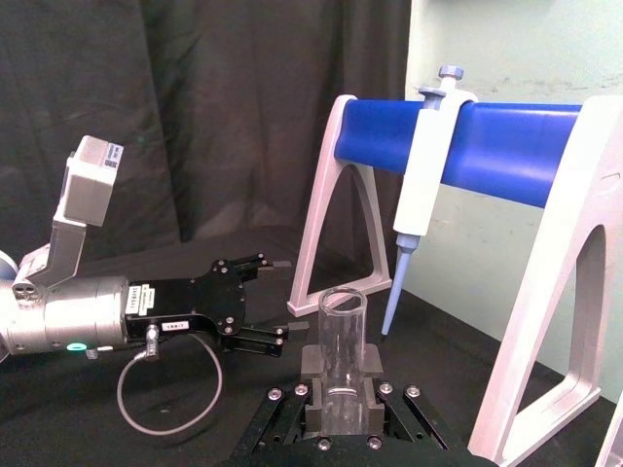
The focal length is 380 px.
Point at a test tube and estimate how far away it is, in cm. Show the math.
Pixel: (343, 304)
Opposite edges: (323, 361), (362, 360)
Apparent size = sqrt((362 - 323)^2 + (361 - 360)^2) = 39 px
True size: about 1.5 cm
Distance = focal length * true size / apparent size = 380 * 1.5 / 39 = 14.6 cm
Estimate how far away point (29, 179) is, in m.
0.60
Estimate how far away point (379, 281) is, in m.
0.58
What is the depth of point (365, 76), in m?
0.78
